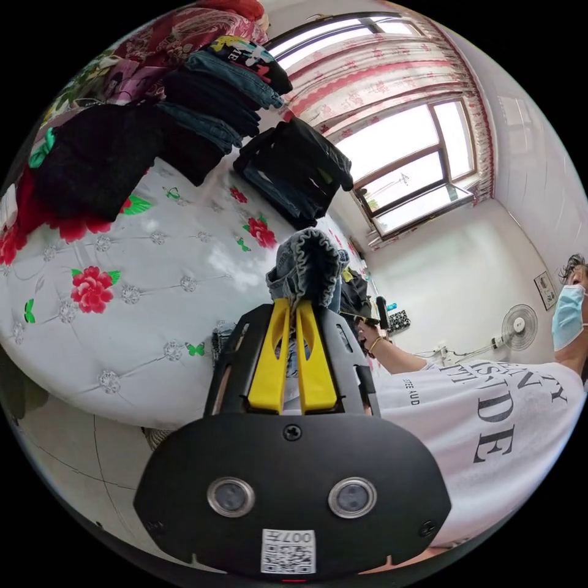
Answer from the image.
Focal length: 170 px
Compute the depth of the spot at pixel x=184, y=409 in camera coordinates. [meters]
approx. 0.20 metres
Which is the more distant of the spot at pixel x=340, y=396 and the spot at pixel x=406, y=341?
the spot at pixel x=406, y=341
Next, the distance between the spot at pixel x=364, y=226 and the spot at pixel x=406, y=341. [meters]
approx. 1.65 metres
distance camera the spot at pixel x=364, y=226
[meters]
approx. 2.19 metres
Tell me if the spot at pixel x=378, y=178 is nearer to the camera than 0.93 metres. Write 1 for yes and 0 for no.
0
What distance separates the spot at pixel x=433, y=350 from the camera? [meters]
approx. 1.63 metres
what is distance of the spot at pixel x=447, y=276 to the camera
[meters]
approx. 1.77 metres
